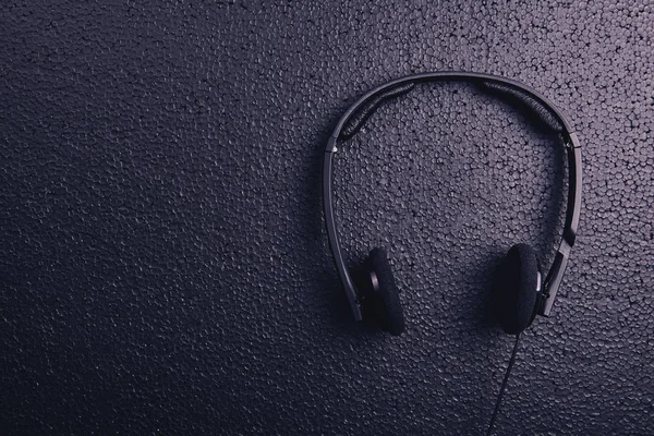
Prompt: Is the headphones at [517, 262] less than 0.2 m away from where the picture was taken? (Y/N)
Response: N

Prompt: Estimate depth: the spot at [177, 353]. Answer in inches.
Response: 18.8 in

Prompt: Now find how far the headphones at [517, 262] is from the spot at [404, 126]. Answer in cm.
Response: 11.0 cm

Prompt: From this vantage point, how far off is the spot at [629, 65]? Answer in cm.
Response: 48.1 cm

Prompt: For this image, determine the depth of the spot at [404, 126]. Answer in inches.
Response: 18.9 in

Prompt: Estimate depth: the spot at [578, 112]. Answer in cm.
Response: 47.9 cm

